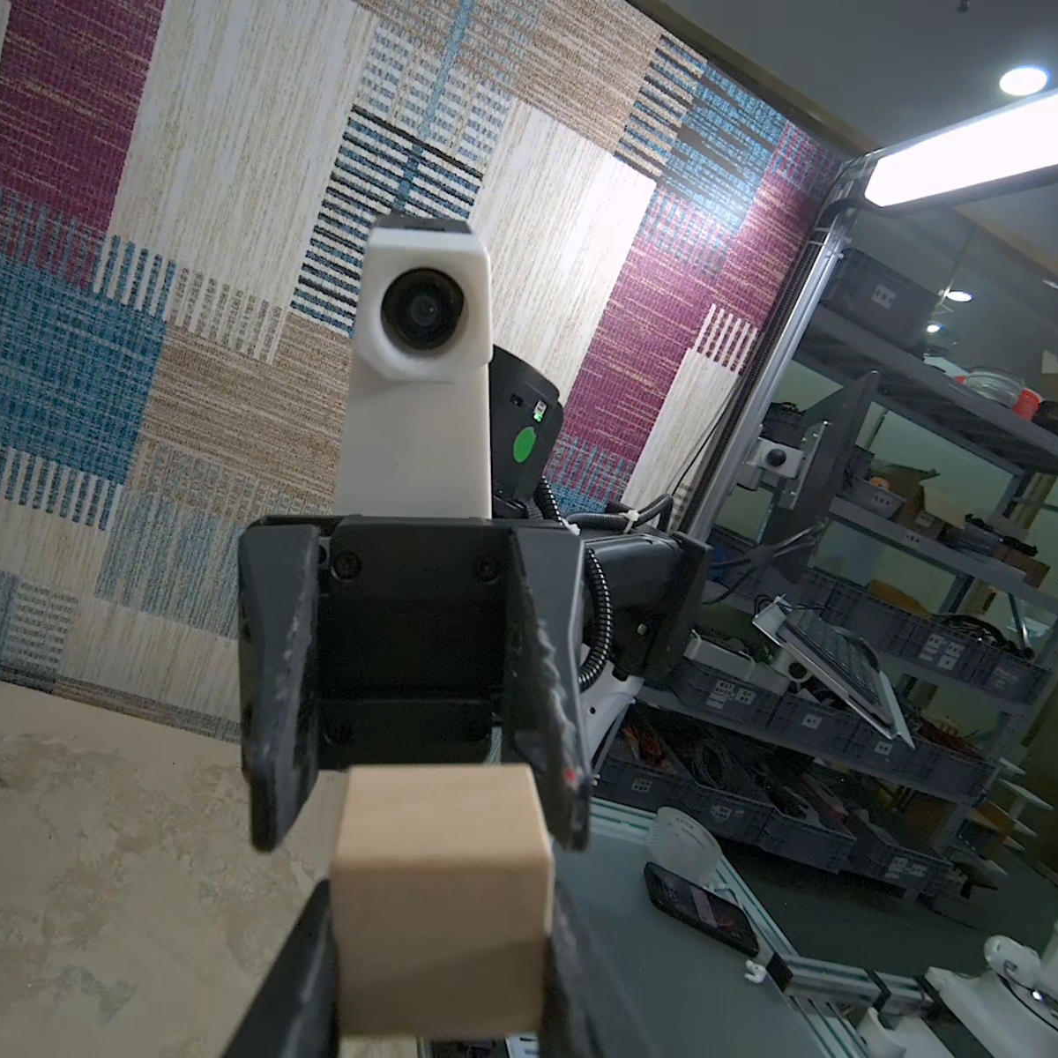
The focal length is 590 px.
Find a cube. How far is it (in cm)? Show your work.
Location: (442, 906)
Edges: (331, 901), (553, 901)
Size in the image = 553 - 331 = 222 px
Physical size: about 2.9 cm
Depth = focal length * physical size / size in the image = 590 * 2.9 / 222 = 7.7 cm
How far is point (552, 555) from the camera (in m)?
0.157
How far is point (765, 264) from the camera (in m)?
0.753
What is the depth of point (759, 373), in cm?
77.4
